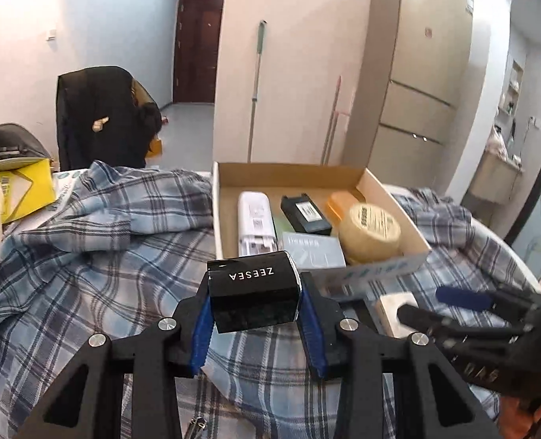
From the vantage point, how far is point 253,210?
28.3 cm

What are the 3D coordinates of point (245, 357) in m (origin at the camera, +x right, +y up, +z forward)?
(-0.018, -0.107, 0.167)

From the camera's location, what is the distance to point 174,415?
4.4 centimetres

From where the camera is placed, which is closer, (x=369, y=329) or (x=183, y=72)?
(x=369, y=329)

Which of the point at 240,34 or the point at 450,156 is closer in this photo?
the point at 240,34

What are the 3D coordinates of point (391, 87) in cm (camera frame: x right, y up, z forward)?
(62.2, 66.0, 99.3)

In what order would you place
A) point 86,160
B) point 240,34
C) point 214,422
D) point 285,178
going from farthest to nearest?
point 240,34
point 86,160
point 285,178
point 214,422

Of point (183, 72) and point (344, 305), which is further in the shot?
point (183, 72)

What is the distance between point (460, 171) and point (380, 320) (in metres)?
1.753

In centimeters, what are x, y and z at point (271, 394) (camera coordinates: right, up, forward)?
(0.3, -12.8, 14.4)

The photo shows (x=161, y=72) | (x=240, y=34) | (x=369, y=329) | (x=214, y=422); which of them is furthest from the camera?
(x=161, y=72)

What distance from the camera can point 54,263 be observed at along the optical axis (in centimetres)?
16.9

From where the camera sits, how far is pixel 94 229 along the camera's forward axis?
18.6cm

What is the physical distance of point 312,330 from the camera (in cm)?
8.5

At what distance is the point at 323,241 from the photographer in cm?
24.5

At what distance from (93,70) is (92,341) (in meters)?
1.449

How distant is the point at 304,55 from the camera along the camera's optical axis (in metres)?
1.291

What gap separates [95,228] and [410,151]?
146.1 centimetres

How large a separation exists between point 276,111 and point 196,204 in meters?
1.424

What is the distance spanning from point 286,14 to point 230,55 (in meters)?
0.463

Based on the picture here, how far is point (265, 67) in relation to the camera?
4.392 ft

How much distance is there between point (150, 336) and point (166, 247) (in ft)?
0.634

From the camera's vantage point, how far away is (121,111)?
1.017m
